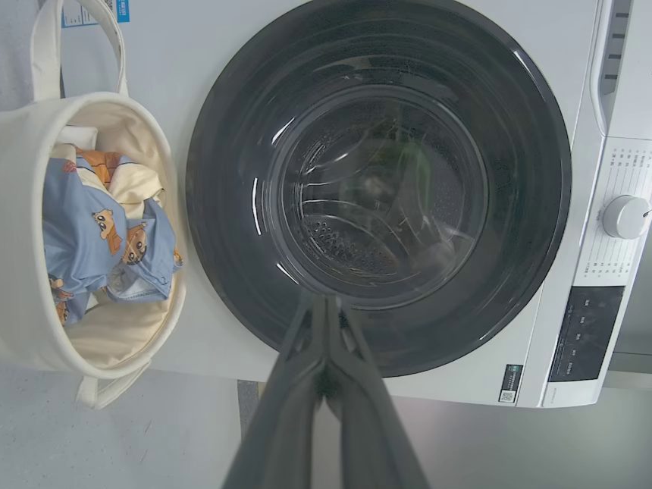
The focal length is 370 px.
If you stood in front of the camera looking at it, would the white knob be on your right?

no

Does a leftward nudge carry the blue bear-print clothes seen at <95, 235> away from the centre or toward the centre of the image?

away from the centre

